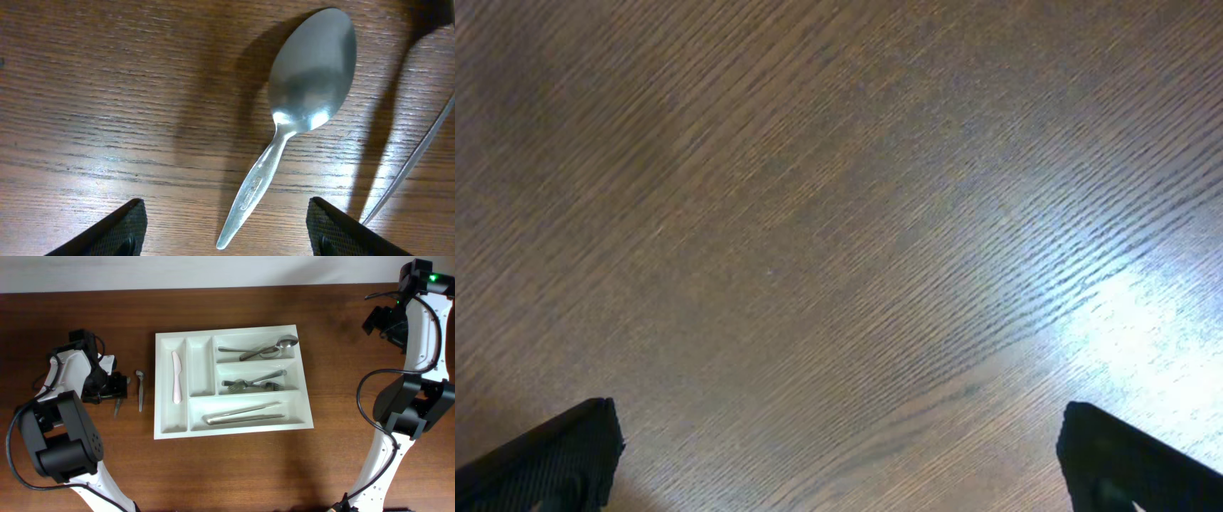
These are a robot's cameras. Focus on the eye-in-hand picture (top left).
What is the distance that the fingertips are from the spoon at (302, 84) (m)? Around 0.059 m to the spoon at (302, 84).
